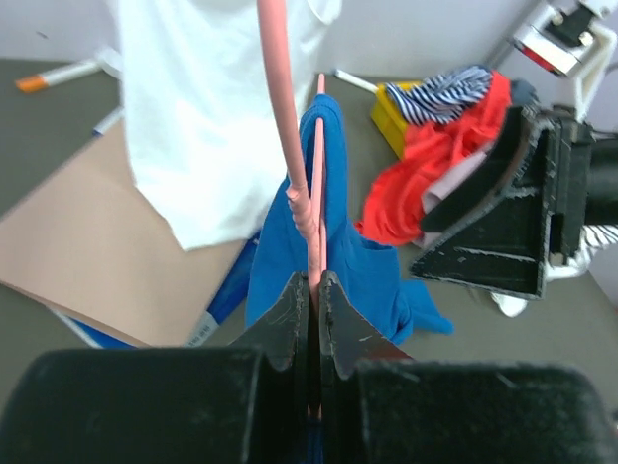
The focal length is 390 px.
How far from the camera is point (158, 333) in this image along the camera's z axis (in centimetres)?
37.1

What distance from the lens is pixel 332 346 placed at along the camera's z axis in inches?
3.12

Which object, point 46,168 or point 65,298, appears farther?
point 46,168

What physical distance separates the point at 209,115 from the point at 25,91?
0.836 feet

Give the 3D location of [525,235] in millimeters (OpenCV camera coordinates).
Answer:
(124, 2, 219)

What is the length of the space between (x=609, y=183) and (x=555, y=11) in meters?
0.101

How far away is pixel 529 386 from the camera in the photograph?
0.103ft

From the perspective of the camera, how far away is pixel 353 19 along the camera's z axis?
673 millimetres

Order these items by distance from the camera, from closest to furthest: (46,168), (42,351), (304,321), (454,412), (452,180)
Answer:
1. (454,412)
2. (304,321)
3. (42,351)
4. (46,168)
5. (452,180)

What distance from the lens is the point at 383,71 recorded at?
0.805 metres

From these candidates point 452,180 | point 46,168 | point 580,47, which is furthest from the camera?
point 452,180

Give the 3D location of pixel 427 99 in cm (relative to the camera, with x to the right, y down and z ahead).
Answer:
(18.5, -20.7, 60.2)

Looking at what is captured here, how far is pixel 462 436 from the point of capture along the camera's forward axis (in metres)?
0.029

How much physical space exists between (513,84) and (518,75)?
15.3cm

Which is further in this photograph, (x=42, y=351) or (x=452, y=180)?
(x=452, y=180)

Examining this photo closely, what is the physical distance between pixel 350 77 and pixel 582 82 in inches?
23.14

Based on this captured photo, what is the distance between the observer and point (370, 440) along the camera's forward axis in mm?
31

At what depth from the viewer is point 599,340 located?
2.035ft

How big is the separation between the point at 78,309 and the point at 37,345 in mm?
54

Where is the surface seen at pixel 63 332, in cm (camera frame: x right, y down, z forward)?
(-24.2, 9.9, 38.2)

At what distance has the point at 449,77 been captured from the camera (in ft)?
1.975

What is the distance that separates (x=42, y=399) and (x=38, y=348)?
423mm

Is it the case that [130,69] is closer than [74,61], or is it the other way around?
[130,69]
